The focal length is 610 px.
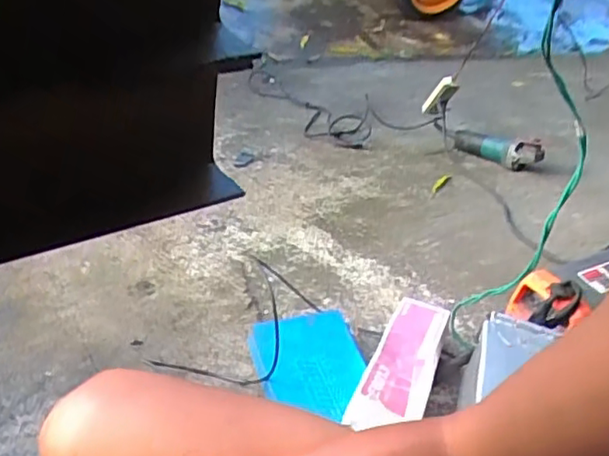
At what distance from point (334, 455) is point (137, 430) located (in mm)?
136

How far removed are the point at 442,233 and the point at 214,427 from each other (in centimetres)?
94.9

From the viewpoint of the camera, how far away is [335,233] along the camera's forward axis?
129.2 cm

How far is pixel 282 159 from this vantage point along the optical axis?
1.61 meters

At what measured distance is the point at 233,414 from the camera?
0.44 meters

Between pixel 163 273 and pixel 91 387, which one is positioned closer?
pixel 91 387

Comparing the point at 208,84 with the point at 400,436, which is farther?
the point at 400,436

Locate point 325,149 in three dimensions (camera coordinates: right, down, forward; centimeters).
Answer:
(5.6, -21.8, 168.9)

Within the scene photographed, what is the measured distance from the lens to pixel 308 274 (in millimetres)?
1128

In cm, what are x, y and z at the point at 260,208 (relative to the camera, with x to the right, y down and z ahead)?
(-9.8, -4.4, 134.8)

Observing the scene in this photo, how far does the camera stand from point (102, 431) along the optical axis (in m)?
0.41

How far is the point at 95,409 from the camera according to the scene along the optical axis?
16.56 inches

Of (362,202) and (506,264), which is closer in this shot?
(506,264)

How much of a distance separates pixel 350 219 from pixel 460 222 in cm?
23.7

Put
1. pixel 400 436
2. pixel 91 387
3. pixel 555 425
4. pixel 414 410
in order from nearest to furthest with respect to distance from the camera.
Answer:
pixel 555 425 < pixel 400 436 < pixel 91 387 < pixel 414 410

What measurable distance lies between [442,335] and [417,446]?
0.57 metres

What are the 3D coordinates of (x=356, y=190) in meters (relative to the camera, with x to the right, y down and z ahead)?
(0.123, -0.090, 1.460)

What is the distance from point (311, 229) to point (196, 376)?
502 mm

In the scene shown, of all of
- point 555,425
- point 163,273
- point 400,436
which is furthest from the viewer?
point 163,273

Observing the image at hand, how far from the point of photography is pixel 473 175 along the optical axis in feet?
5.36

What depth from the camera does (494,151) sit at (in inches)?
66.35

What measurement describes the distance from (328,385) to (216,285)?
1.050 feet

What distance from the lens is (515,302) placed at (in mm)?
933
